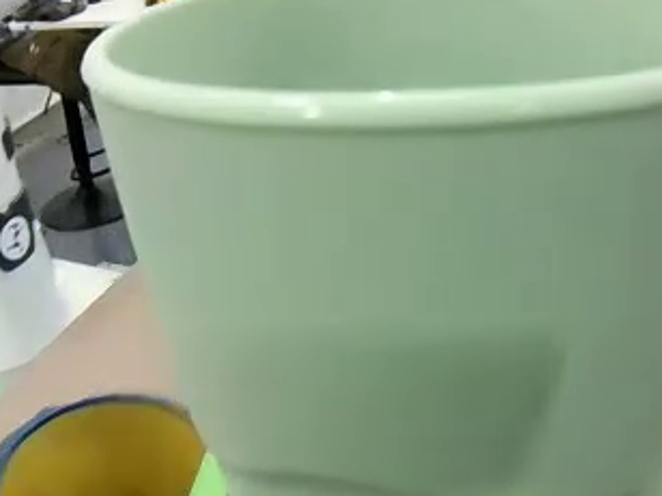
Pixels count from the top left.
- excess range of pixel (323, 11) relative to pixel (342, 185): 0.062m.
- pixel (536, 235) z-depth: 0.059m.
- pixel (185, 338) camera range: 0.080m.
- camera depth of pixel (620, 488): 0.080m.
